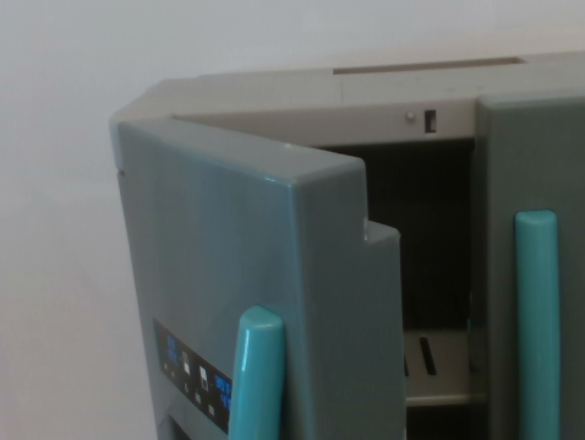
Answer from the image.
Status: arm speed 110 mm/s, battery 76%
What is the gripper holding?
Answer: Nothing visible; no gripper in view
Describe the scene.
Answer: A grey toy fridge with two doors and teal handles stands in front of a plain pale wall. The left door, which has a dark display panel, is swung partly open, showing a dark interior with a pale shelf. The right door looks closed.
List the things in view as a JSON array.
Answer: ["grey toy fridge", "left door", "right door", "two teal handles", "dark display panel", "pale inner shelf", "pale wall"]
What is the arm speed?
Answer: 110 mm/s
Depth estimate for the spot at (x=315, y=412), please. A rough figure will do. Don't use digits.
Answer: Twenty-seven centimetres.
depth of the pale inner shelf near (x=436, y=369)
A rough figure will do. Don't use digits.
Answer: Forty-four centimetres.
